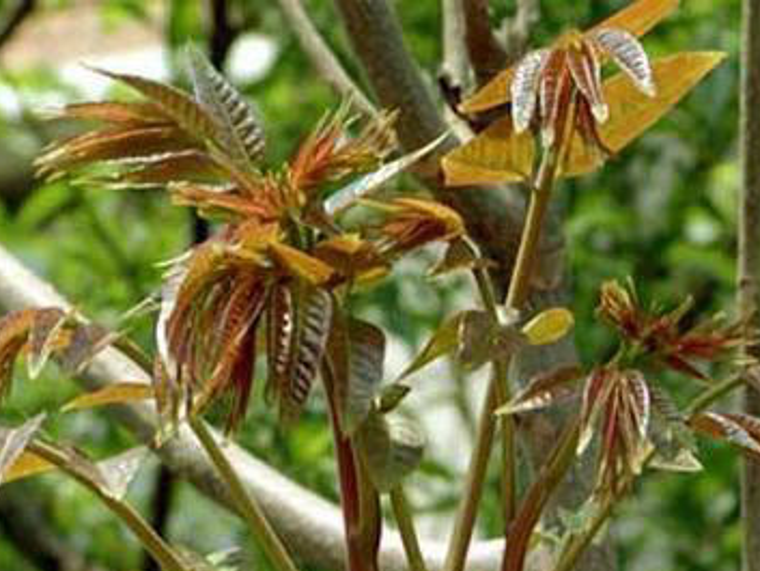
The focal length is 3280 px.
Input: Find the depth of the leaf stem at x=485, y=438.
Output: 100.5 cm
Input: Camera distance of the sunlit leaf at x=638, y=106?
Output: 99.5 cm
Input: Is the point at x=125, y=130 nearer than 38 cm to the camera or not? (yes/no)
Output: no
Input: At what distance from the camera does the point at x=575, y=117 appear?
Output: 94.7 cm
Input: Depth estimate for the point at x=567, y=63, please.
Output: 93.9 cm
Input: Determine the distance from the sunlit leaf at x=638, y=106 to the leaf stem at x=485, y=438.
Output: 11.1 cm
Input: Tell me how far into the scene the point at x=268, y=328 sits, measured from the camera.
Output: 90.1 cm
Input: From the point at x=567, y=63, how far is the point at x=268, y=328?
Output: 12.0 cm
